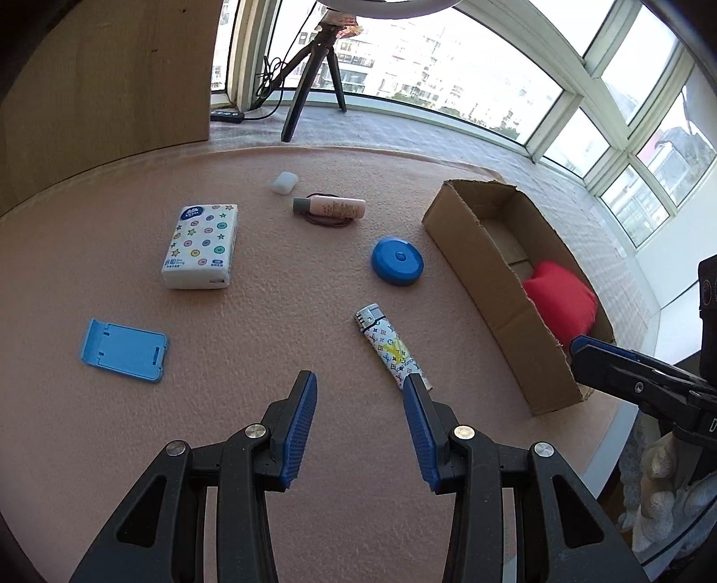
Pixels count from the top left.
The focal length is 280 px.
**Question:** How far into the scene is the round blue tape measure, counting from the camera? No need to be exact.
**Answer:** It's about 10 inches away.

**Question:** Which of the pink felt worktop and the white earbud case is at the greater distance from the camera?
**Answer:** The white earbud case, I'd say.

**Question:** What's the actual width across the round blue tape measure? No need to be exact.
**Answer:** It's about 2 inches across.

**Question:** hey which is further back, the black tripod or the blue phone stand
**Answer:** The farther one is the black tripod.

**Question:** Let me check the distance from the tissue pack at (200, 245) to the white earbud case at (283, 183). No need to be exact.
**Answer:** It's about 5 inches.

